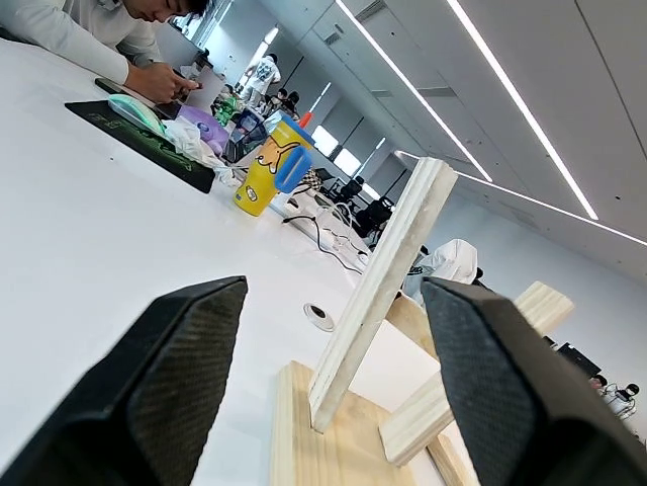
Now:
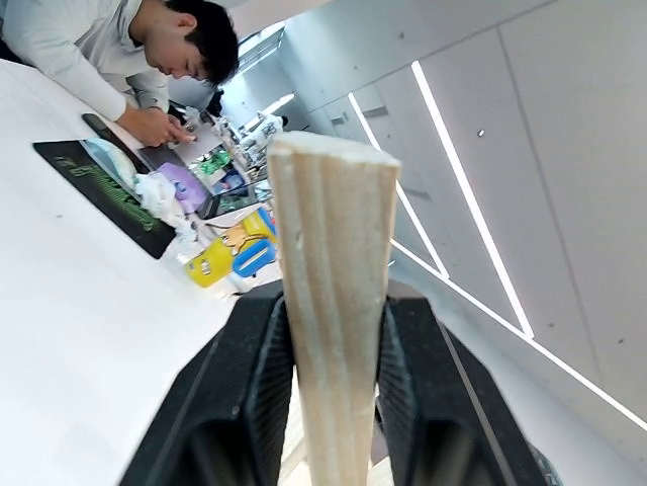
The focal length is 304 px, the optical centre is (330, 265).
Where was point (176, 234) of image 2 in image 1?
[215, 173]
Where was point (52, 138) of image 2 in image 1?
[79, 99]
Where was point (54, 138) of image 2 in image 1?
[80, 99]
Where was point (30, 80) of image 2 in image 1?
[38, 57]
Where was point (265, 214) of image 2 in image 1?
[290, 120]
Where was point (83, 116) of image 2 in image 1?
[96, 81]
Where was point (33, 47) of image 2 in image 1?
[29, 22]
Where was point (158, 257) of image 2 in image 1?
[207, 192]
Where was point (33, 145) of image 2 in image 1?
[65, 105]
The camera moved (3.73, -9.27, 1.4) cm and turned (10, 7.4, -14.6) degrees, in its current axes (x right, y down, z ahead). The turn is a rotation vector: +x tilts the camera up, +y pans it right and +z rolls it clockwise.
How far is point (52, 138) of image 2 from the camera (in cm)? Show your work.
Match in image 1: (79, 99)
Lens distortion: small
Corrected for the turn = (79, 99) rotated by (-10, -7.4, 14.6) degrees = (82, 87)
Shift in y = 87 - 138 = -51 px
Pixels from centre = 87 - 265 = -178 px
Depth = (focal length * move down - pixels from centre * move ahead) / shift = (304 * (-9.27) - (-178) * 1.4) / (-51) = (-2818.08 - (-249.2)) / (-51) = -2568.88 / (-51) = 50.4 cm
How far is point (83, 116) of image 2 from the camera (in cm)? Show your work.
Match in image 1: (96, 81)
Lens distortion: small
Corrected for the turn = (96, 81) rotated by (-10, -7.4, 14.6) degrees = (106, 77)
Shift in y = 77 - 116 = -39 px
Pixels from centre = 77 - 265 = -188 px
Depth = (focal length * move down - pixels from centre * move ahead) / shift = (304 * (-9.27) - (-188) * 1.4) / (-39) = (-2818.08 - (-263.2)) / (-39) = -2554.88 / (-39) = 65.5 cm
